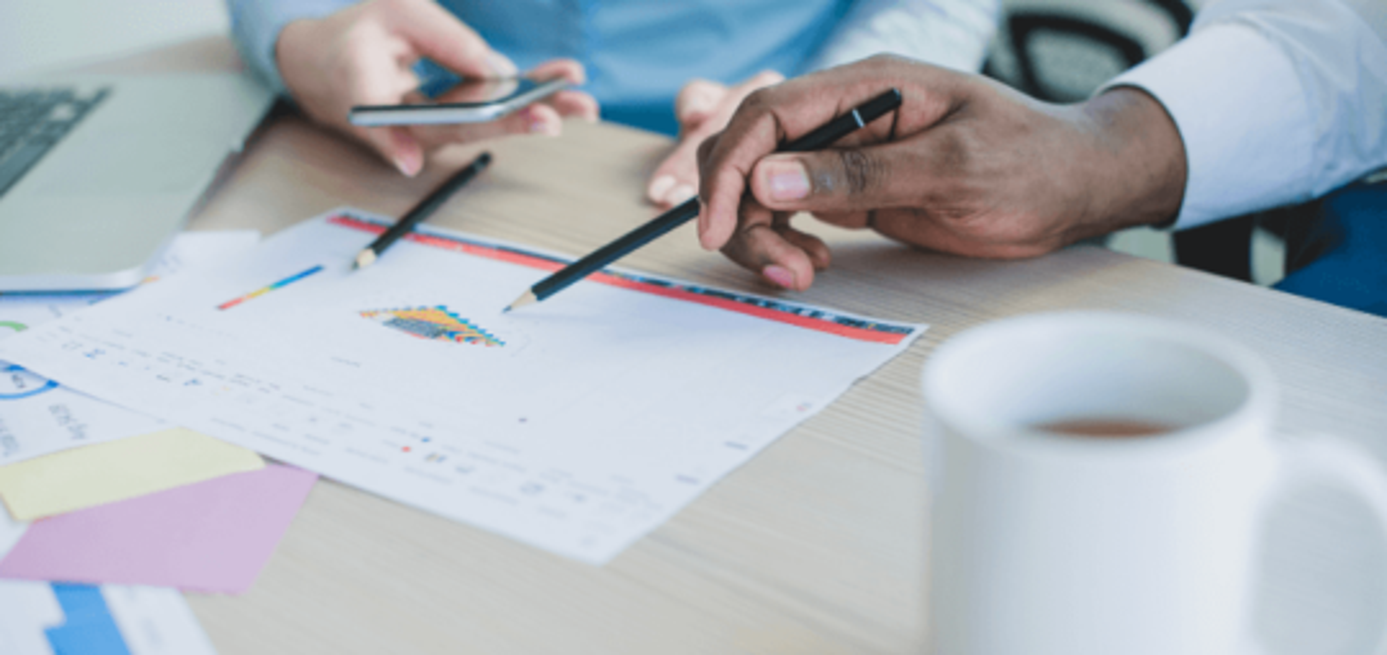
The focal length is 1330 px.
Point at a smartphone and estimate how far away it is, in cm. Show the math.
Pixel: (461, 104)
Edges: (348, 119), (568, 86)
Size in the image = sqrt((568 - 348)^2 + (119 - 86)^2) = 222 px
Physical size ≈ 10.9 cm
Depth = focal length * physical size / size in the image = 1330 * 10.9 / 222 = 65.3 cm
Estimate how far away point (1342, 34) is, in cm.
59.2
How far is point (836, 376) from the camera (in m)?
0.463
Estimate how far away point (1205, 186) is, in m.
0.591
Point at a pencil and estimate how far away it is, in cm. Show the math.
Pixel: (692, 204)
Edges: (512, 306), (897, 91)
Size in the image = sqrt((897 - 512)^2 + (306 - 91)^2) = 441 px
Physical size ≈ 17.4 cm
Depth = focal length * physical size / size in the image = 1330 * 17.4 / 441 = 52.5 cm
